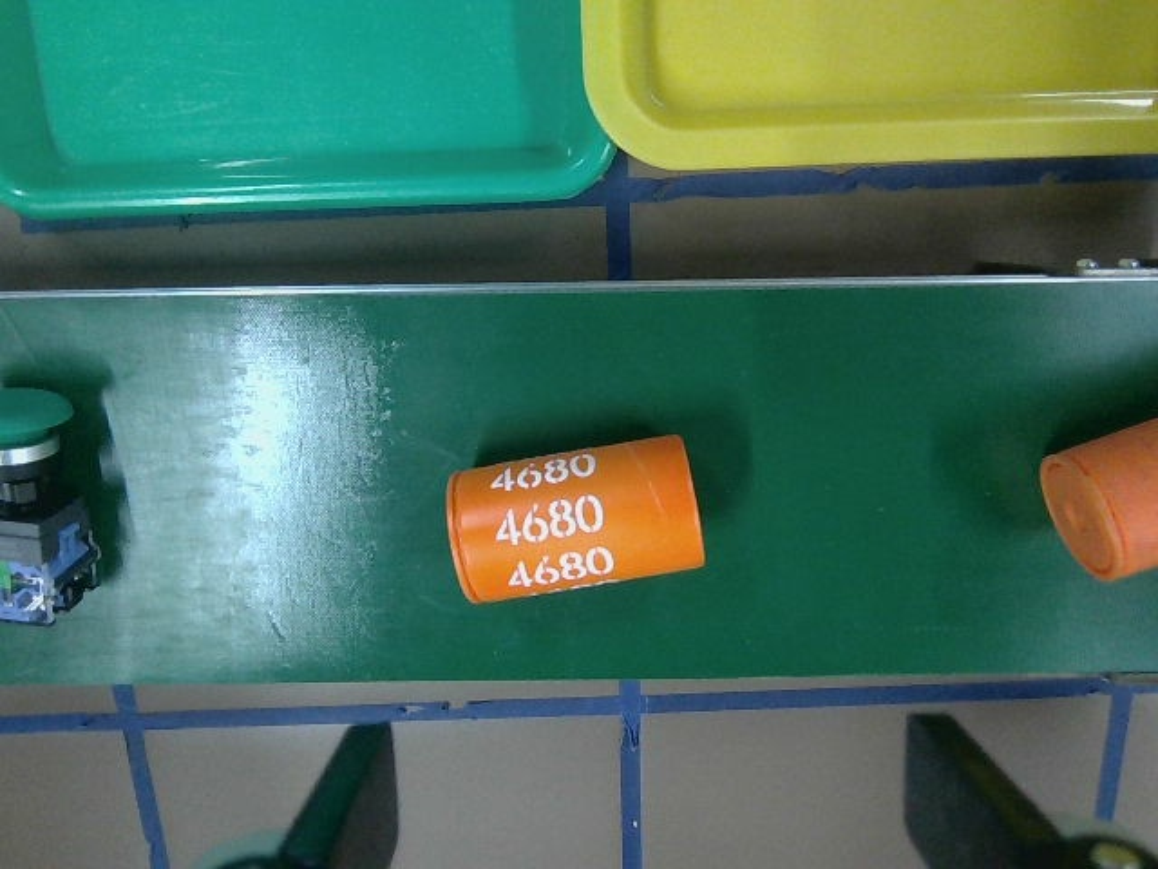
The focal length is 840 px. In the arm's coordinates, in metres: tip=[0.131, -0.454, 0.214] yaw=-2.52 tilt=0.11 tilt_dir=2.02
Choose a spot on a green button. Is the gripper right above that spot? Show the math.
Green button: pixel (29, 411)
Spot straight below the gripper: (628, 549)
Error right in the image ≈ -0.202 m
Error up in the image ≈ 0.043 m
Image right, in the arm's axes = (cos(yaw), sin(yaw)) = (cos(-2.52), sin(-2.52)) = (-0.813, -0.582)
Image up, in the arm's axes = (-sin(yaw), cos(yaw)) = (0.582, -0.813)
Move = error right × image right + error up × image up = -0.202 × (-0.813, -0.582) + 0.043 × (0.582, -0.813) = (0.189, 0.083) m
Target = tip + move = (0.131, -0.454) + (0.189, 0.083) = (0.320, -0.371) m
Distance to move = √(0.189² + 0.083²) = 0.206 m
Lined up (within 0.02 m)? 0.206 ≥ 0.02, so no
